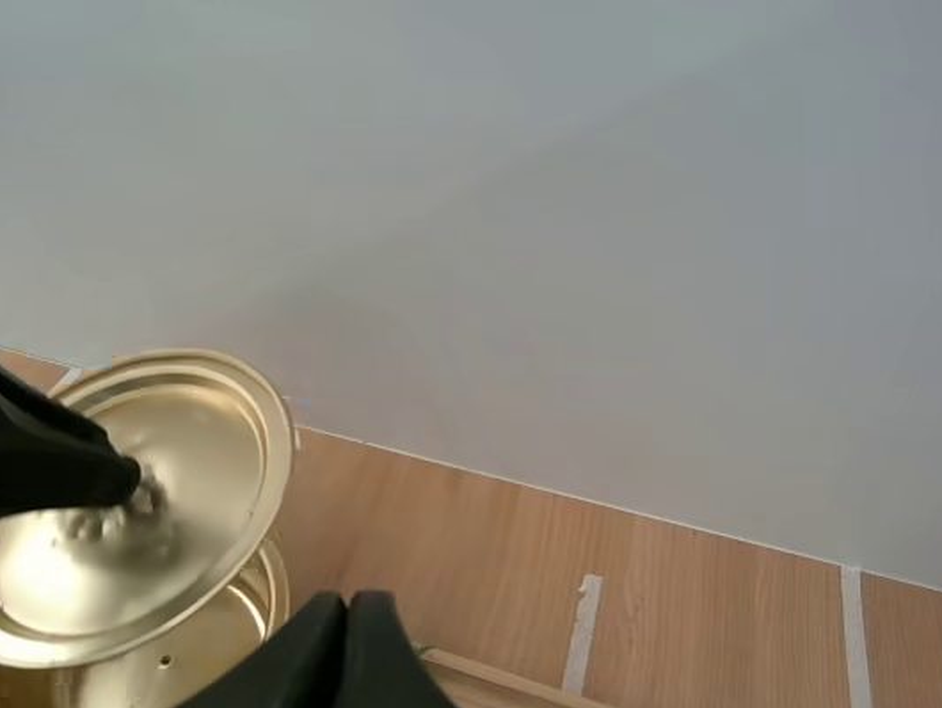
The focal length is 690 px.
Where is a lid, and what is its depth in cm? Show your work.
Position in the image: (71, 587)
Opposite edges: (40, 666), (225, 356)
Span in pixels = √((225 − 40)² + (666 − 356)²) = 361 px
Real span ≈ 16.4 cm
Depth = focal length × real span / span in pixels = 690 × 16.4 / 361 = 31.3 cm
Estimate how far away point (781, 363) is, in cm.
35.1
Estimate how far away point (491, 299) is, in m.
0.382
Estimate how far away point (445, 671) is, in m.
0.398
